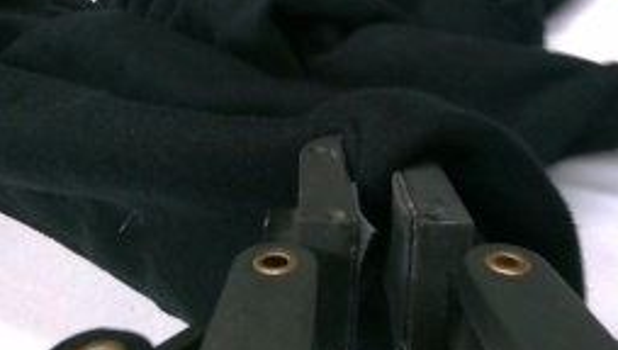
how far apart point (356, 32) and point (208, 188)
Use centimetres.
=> 8.8
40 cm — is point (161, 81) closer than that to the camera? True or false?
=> true
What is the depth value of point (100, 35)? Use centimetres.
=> 17.1
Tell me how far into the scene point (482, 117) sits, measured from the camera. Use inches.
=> 3.7
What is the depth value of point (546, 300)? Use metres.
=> 0.062
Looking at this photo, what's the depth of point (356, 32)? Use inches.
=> 7.0
